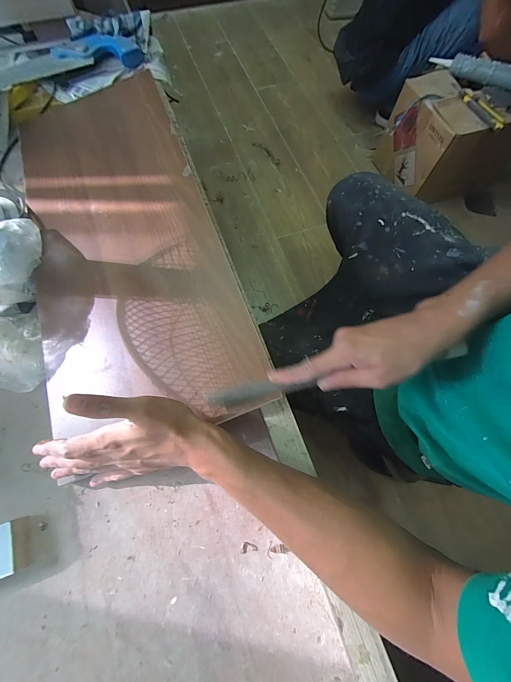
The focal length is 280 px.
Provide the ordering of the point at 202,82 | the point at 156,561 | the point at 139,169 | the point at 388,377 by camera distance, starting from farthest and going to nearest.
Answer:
the point at 202,82 > the point at 139,169 > the point at 156,561 > the point at 388,377

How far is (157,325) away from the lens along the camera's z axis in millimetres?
371

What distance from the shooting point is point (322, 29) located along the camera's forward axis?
1357 millimetres

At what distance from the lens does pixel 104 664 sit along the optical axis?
28.1 cm

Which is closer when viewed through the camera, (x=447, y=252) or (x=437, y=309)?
(x=437, y=309)

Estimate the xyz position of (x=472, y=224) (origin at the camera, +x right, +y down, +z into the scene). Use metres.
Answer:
(0.751, -0.402, 0.953)

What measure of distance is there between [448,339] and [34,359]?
0.51 meters

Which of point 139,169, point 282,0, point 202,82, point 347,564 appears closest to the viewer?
point 347,564

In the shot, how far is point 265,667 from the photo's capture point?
11.23 inches

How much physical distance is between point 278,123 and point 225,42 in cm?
58.5

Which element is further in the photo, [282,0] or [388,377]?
[282,0]

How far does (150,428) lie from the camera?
26.4cm

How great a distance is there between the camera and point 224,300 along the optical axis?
0.37 meters

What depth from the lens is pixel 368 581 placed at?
22.4 centimetres

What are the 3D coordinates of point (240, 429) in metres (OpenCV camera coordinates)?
(-0.020, 0.119, 0.369)

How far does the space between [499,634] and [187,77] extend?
1729mm

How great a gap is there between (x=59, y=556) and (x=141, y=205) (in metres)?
0.48

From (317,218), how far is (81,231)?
0.77 meters

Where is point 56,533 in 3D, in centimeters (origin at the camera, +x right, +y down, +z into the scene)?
(-23.2, 22.4, 32.1)

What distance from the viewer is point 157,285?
390 millimetres

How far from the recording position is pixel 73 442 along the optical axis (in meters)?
0.27

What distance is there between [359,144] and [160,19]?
1.14 metres

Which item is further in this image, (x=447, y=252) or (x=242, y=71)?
(x=242, y=71)
